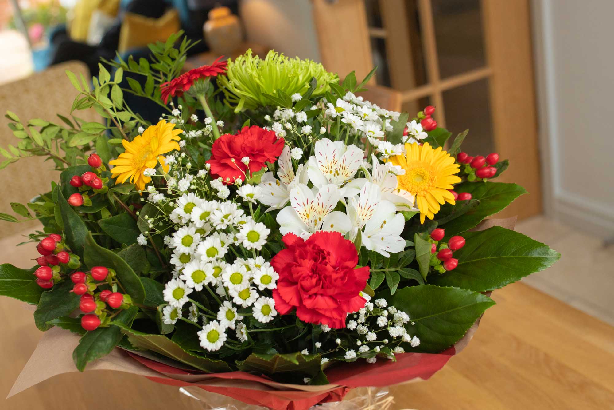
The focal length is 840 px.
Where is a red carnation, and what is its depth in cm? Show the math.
Position in the image: (318, 279)
Edges: (283, 238), (349, 312)
Size in pixels = sqrt((349 - 283)^2 + (312 - 238)^2) = 99 px
True size: about 7.3 cm
Distance = focal length * true size / size in pixels = 840 * 7.3 / 99 = 61.9 cm
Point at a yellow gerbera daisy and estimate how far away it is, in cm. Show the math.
Position in the image: (427, 177)
Edges: (414, 143), (438, 211)
Size in pixels = sqrt((438 - 414)^2 + (211 - 143)^2) = 72 px
True size: about 5.9 cm
Distance = focal length * true size / size in pixels = 840 * 5.9 / 72 = 68.8 cm
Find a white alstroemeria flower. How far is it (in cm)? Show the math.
Position in the image: (312, 212)
Edges: (277, 216), (343, 212)
Size in pixels = sqrt((343 - 277)^2 + (216 - 212)^2) = 66 px
True size: about 5.2 cm
Distance = focal length * true size / size in pixels = 840 * 5.2 / 66 = 66.2 cm
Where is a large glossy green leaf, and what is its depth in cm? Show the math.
Position in the image: (495, 260)
Edges: (430, 280), (557, 252)
Size in pixels = sqrt((557 - 430)^2 + (280 - 252)^2) = 130 px
True size: about 10.7 cm
Distance = focal length * true size / size in pixels = 840 * 10.7 / 130 = 69.1 cm
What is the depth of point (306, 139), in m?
0.731
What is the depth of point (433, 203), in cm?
67.9
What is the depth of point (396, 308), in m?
0.689
